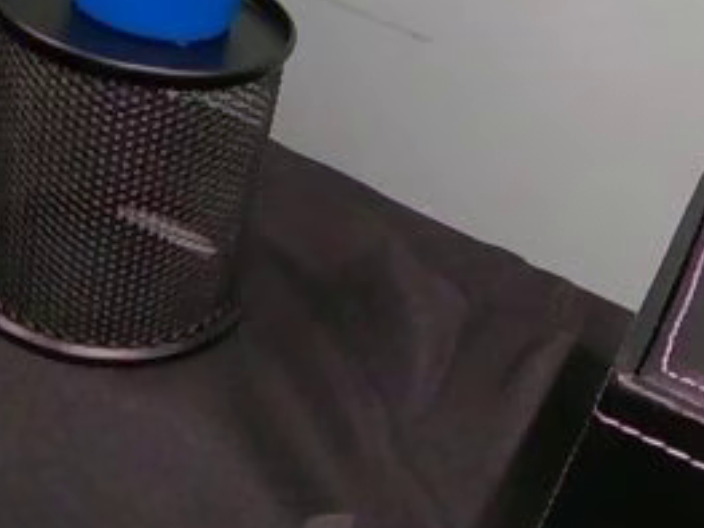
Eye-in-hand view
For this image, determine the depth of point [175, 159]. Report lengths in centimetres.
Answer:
28.8cm
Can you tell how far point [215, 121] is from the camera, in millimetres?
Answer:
287mm
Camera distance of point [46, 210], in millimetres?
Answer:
299mm
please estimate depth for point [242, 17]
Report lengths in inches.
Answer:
12.5in
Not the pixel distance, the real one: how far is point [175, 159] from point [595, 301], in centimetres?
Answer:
20.0cm
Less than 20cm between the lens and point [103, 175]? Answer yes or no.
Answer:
No
